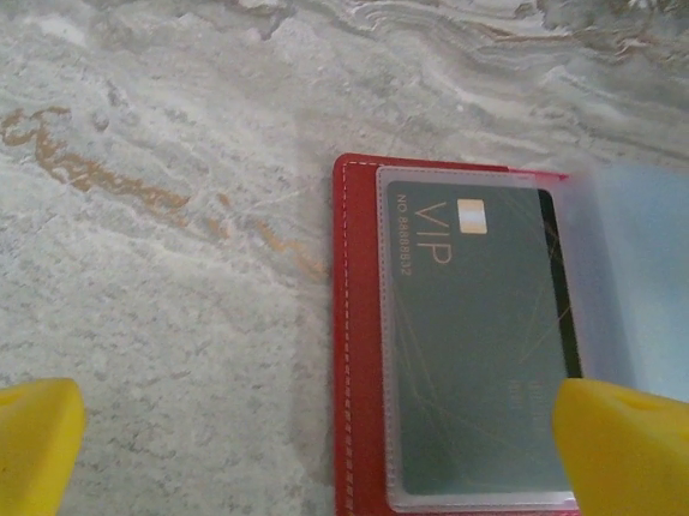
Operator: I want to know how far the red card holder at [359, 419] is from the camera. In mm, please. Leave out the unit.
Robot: 124
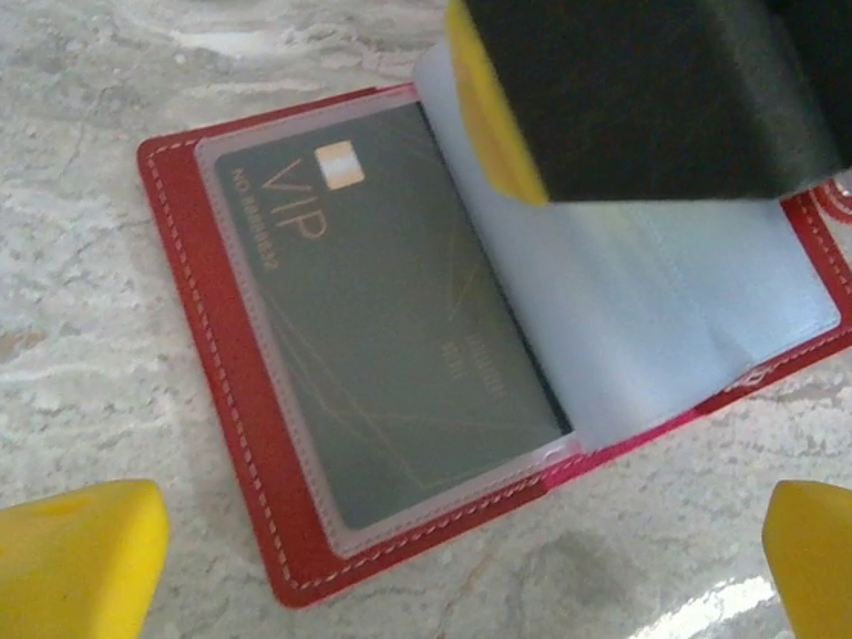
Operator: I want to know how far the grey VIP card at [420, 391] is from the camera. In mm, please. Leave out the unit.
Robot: 130
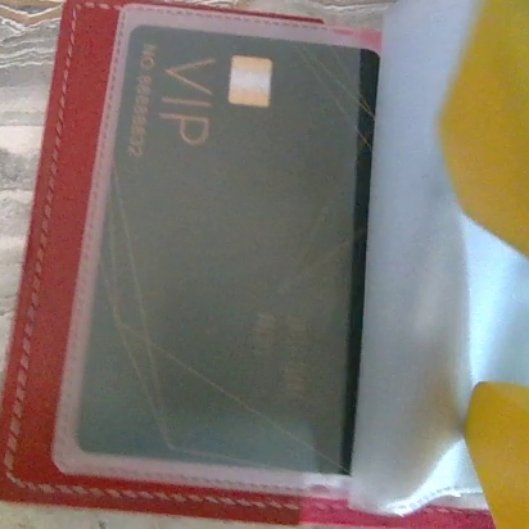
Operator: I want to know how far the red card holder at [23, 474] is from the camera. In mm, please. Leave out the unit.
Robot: 95
